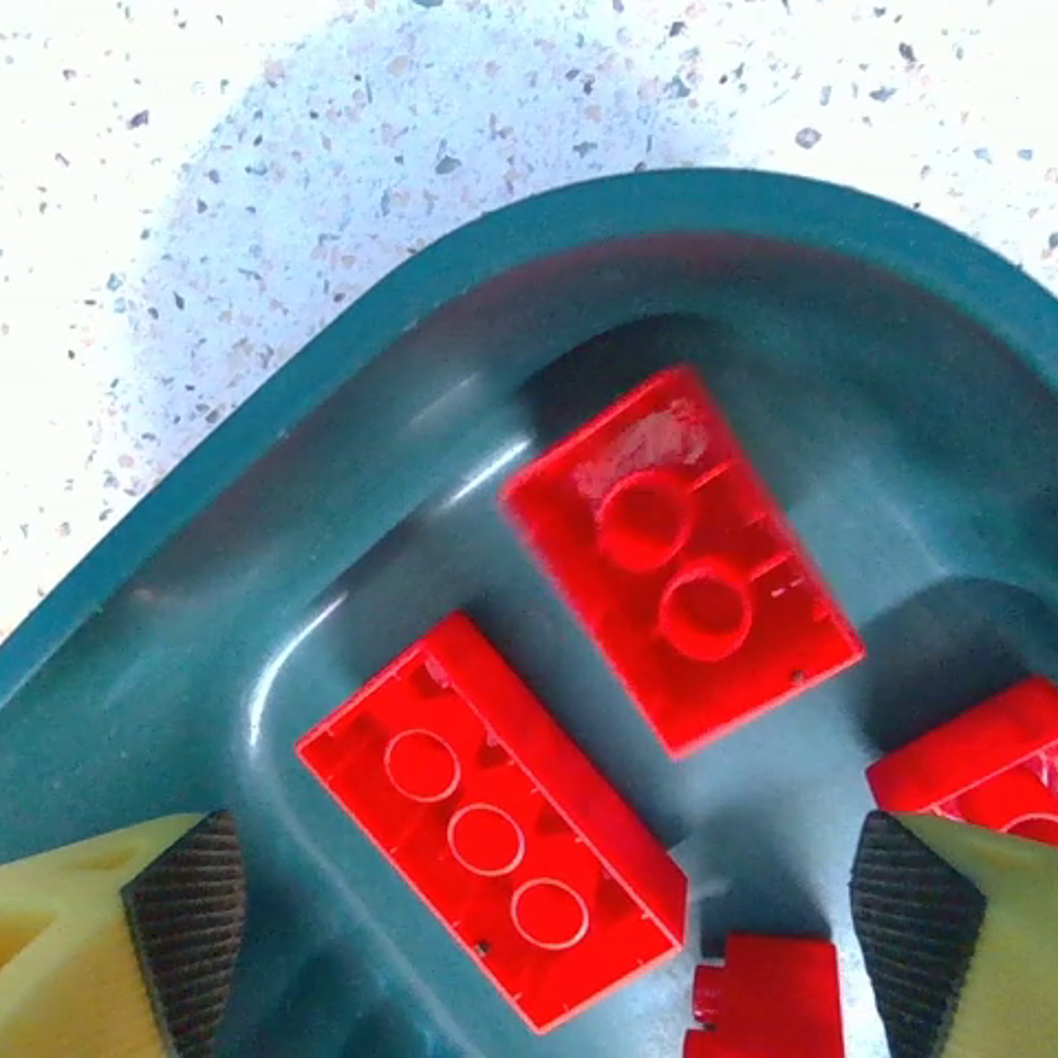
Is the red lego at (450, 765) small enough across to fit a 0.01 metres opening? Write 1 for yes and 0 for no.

0

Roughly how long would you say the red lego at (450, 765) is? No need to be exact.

0.06 metres

